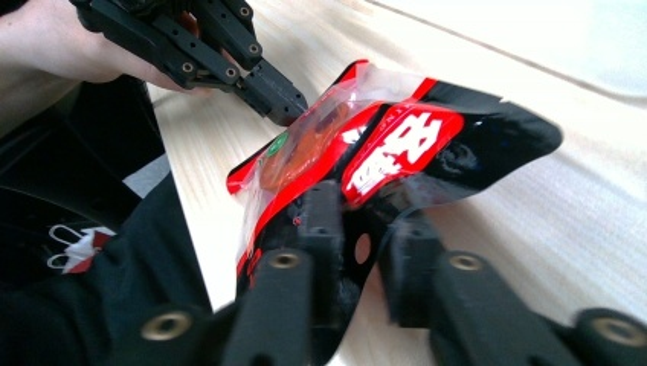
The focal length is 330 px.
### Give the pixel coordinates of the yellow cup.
The camera can't see the yellow cup from here.

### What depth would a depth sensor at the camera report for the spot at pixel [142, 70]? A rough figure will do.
approx. 201 mm

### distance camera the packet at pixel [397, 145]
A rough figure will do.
approx. 94 mm

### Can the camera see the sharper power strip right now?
no

